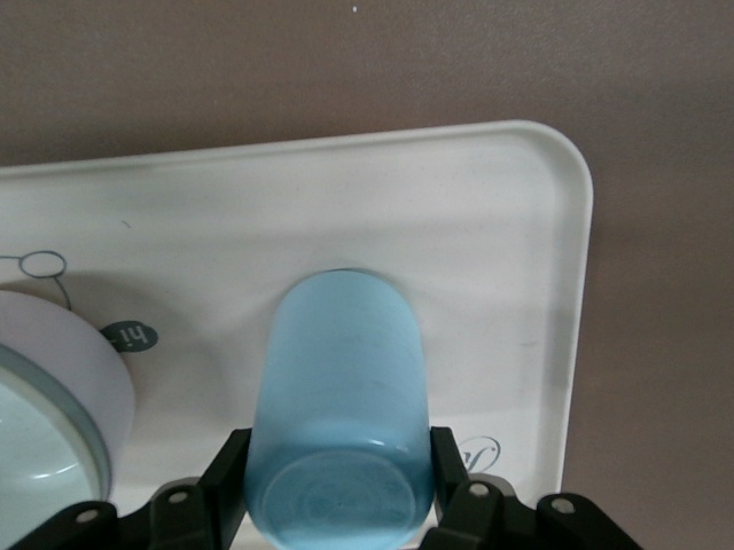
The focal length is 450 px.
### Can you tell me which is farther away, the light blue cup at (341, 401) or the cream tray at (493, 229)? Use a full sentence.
Out of the light blue cup at (341, 401) and the cream tray at (493, 229), the one further from the camera is the cream tray.

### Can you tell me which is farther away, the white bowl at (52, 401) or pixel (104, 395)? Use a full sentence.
Out of the white bowl at (52, 401) and pixel (104, 395), the one further from the camera is pixel (104, 395).

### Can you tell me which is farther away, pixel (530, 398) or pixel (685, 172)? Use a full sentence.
Out of pixel (530, 398) and pixel (685, 172), the one further from the camera is pixel (530, 398).

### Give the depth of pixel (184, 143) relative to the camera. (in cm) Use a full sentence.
The distance between the camera and pixel (184, 143) comes out to 17.0 centimetres.

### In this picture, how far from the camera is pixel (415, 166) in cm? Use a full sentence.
Pixel (415, 166) is at a depth of 17.6 centimetres.

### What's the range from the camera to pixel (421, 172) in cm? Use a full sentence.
Relative to the camera, pixel (421, 172) sits at a depth of 17.7 centimetres.

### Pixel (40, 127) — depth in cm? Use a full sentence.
From where the picture was taken, pixel (40, 127) is about 16.4 centimetres away.

